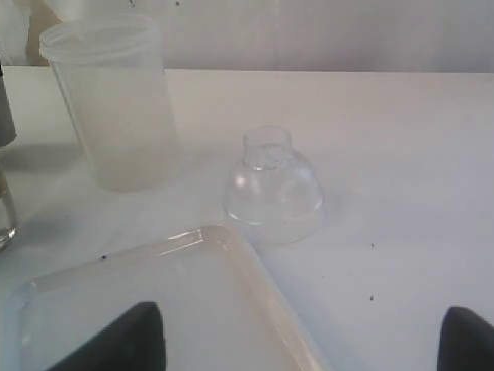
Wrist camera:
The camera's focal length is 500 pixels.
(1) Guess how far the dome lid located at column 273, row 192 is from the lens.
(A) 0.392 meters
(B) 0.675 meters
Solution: (A)
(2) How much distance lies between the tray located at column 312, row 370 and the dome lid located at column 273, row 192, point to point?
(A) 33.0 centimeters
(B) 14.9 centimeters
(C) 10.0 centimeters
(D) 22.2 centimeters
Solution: (B)
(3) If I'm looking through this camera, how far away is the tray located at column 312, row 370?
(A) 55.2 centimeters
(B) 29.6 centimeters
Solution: (B)
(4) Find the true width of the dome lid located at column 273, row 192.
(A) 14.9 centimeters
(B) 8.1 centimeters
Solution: (B)
